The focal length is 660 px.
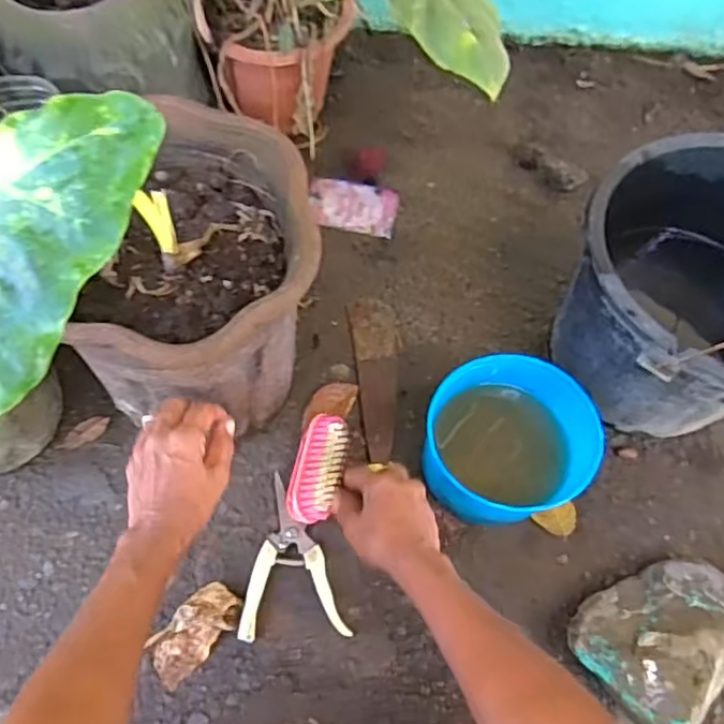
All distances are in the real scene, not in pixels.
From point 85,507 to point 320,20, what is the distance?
625mm

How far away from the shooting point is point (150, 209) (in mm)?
510

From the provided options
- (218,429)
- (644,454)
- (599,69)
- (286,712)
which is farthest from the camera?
(599,69)

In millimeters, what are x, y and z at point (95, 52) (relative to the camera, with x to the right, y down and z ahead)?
(-279, -319, 699)

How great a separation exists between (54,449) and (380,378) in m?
0.384

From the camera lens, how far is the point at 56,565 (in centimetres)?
65.3

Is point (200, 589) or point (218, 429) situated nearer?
point (218, 429)

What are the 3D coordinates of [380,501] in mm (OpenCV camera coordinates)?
(13, 118, 548)

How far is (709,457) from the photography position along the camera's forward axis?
0.790 metres

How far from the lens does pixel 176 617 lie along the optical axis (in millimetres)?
637

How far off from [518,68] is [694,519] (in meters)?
0.664

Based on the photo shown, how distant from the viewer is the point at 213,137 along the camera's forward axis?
58.7 centimetres

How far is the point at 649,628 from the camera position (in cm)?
62.0

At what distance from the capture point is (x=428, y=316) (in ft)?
2.734

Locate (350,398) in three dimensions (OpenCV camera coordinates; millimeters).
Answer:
(-17, 45, 771)

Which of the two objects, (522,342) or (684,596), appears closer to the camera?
(684,596)

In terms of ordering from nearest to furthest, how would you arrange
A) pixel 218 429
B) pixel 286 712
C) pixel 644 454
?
pixel 218 429
pixel 286 712
pixel 644 454

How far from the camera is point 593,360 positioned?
0.718 metres

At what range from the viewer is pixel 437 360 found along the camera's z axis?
81.4cm

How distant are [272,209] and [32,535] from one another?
426mm

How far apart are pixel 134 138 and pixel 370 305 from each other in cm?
55.4

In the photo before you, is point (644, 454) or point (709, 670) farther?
point (644, 454)

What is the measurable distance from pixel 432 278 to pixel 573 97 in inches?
14.52
